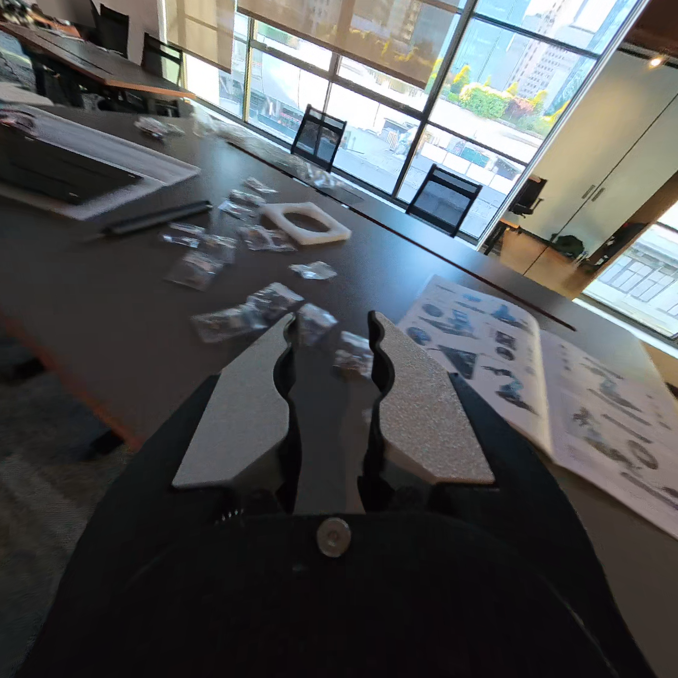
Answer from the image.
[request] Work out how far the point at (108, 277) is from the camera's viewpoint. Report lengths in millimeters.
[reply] 280 millimetres
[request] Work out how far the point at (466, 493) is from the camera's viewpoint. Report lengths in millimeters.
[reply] 61 millimetres
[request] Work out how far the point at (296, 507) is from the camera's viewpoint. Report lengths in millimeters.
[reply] 187 millimetres
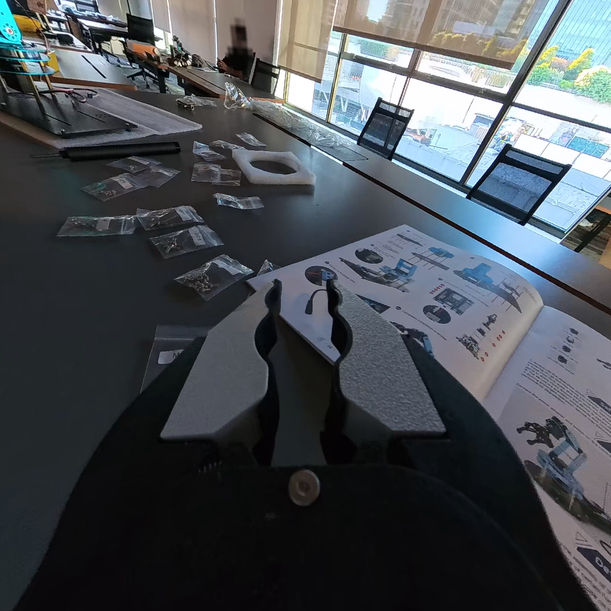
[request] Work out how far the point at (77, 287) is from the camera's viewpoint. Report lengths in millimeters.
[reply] 210 millimetres
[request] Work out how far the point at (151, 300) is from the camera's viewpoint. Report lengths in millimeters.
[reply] 215 millimetres
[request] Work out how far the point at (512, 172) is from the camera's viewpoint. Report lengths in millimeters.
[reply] 1890 millimetres
